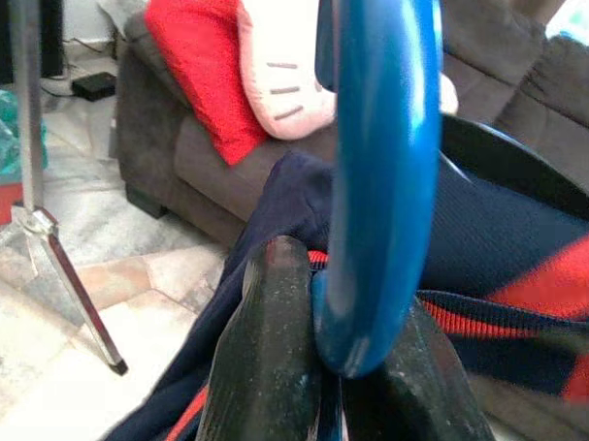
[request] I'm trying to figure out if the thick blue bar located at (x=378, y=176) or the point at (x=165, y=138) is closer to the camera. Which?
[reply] That's the thick blue bar located at (x=378, y=176).
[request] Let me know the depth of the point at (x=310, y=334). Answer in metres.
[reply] I'd say 0.061 m.
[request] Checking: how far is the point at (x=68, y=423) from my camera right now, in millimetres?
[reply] Its depth is about 684 mm.
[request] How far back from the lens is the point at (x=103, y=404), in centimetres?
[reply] It's roughly 72.5 cm from the lens.
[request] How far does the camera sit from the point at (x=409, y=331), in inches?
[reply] 2.4 in or so.
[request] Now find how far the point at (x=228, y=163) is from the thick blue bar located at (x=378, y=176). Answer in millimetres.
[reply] About 850 mm apart.
